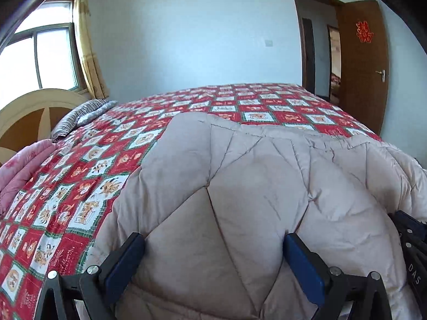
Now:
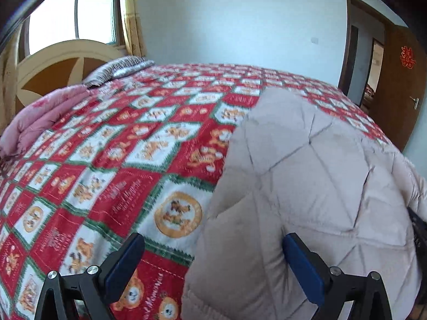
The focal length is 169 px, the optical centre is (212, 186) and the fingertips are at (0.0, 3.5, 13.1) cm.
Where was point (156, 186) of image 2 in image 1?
[82, 252]
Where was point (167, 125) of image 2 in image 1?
[105, 180]
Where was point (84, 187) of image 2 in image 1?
[42, 253]
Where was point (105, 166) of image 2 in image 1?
[55, 231]
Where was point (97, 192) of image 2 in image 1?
[49, 258]
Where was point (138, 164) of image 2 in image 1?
[74, 229]
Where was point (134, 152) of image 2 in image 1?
[74, 215]
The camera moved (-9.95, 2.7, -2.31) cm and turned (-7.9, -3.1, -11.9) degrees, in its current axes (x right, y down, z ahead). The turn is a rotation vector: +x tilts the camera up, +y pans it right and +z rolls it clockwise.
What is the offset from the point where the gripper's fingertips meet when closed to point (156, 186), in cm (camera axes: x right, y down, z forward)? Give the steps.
In image 1: (82, 252)
Lens distortion: too large to triangulate
Depth by eye ≈ 19.6 cm
Right of the camera ≈ -6.8 cm
Down from the camera ≈ -0.1 cm
Offset = (right, down, depth) - fingertips = (-6.8, -0.1, 19.6) - (0.0, 3.5, 13.1) = (-6.8, -3.6, 6.5) cm
If I closed now, would that point be between the fingertips? no
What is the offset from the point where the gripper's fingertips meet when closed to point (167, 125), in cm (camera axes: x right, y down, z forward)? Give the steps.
In image 1: (105, 180)
Lens distortion: too large to triangulate
Depth by eye ≈ 31.4 cm
Right of the camera ≈ -8.9 cm
Down from the camera ≈ -12.1 cm
Offset = (right, down, depth) - fingertips = (-8.9, -12.1, 31.4) - (0.0, 3.5, 13.1) = (-8.9, -15.6, 18.3) cm
If I closed now, would that point be between the fingertips? no
